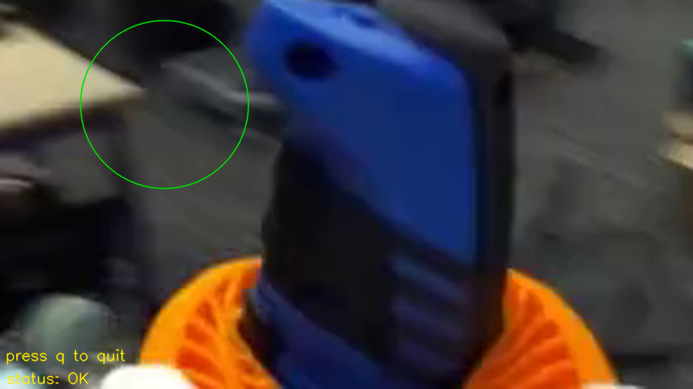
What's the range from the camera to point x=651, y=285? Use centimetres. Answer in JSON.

{"answer_cm": 312}

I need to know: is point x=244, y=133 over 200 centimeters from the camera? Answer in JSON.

{"answer": true}

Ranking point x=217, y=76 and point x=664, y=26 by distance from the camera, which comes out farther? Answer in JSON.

{"answer": "point x=664, y=26"}

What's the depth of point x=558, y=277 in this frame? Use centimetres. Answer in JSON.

{"answer_cm": 317}

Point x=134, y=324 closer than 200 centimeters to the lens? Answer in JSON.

{"answer": false}

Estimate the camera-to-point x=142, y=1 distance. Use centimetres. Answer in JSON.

{"answer_cm": 529}

